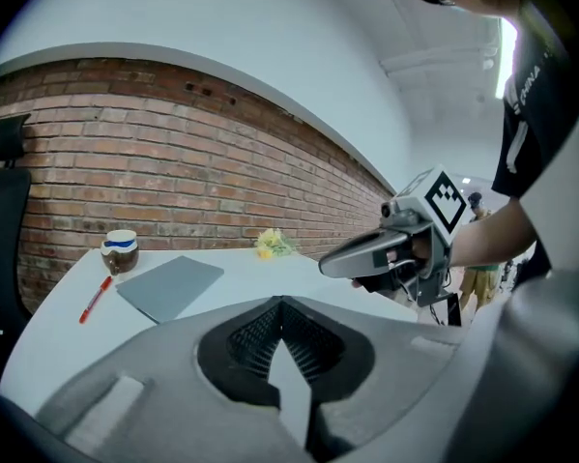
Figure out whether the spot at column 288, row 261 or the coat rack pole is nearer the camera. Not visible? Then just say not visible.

not visible

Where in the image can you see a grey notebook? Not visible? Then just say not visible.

column 169, row 285

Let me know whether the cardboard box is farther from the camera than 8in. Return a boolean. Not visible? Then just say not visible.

not visible

